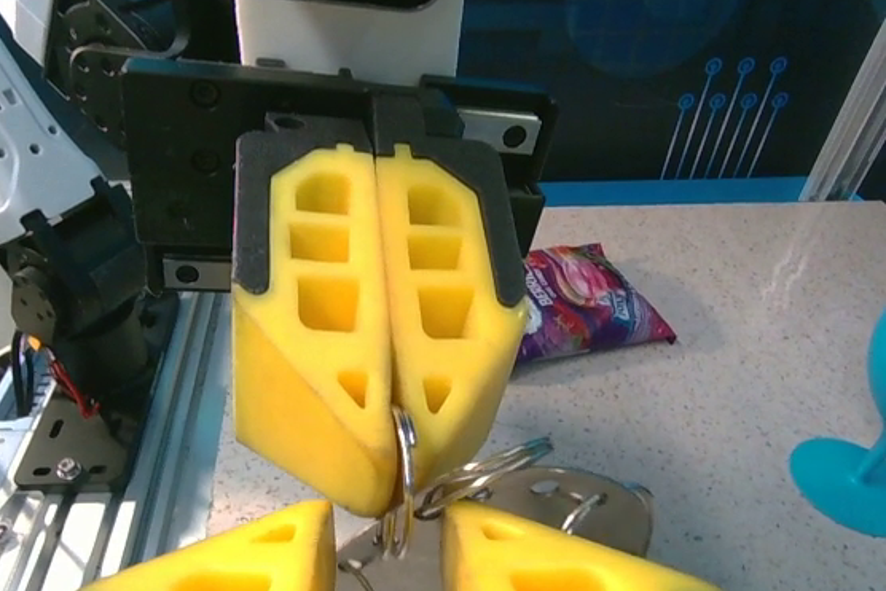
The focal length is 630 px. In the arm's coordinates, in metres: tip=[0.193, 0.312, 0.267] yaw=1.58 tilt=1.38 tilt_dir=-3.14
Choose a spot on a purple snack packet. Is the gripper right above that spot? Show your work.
Purple snack packet: pixel (587, 309)
Where the gripper would land: (387, 532)
Gap right in the image ~ 0.169 m
Gap up in the image ~ 0.340 m
Image right, in the arm's axes = (cos(yaw), sin(yaw)) = (cos(1.58), sin(1.58)) = (-0.009, 1.000)
Image up, in the arm's axes = (-sin(yaw), cos(yaw)) = (-1.000, -0.009)
Move = gap right * image right + gap up * image up = 0.169 * (-0.009, 1.000) + 0.340 * (-1.000, -0.009) = (-0.342, 0.166) m
Goal = tip + move = (0.193, 0.312) + (-0.342, 0.166) = (-0.149, 0.478) m
Distance to move = sqrt((-0.342)**2 + 0.166**2) = 0.380 m
Lined up (within 0.02 m)? 0.380 >= 0.02, so no
